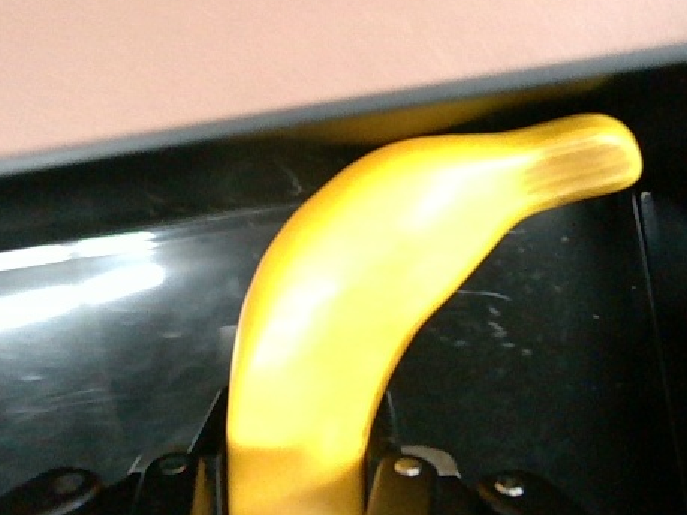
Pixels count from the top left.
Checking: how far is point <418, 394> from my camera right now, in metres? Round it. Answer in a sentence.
Relative to the camera, point <418, 394> sits at a depth of 0.21 m.
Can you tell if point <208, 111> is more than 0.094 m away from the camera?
Yep
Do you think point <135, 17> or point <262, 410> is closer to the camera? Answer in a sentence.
Looking at point <135, 17> and point <262, 410>, the camera sits closer to point <262, 410>.
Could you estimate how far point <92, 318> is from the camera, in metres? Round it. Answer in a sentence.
Seen from the camera, point <92, 318> lies at a depth of 0.21 m.
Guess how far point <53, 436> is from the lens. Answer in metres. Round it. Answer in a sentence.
In camera coordinates, point <53, 436> has a depth of 0.21 m.
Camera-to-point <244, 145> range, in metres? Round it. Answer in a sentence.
Point <244, 145> sits 0.12 m from the camera.
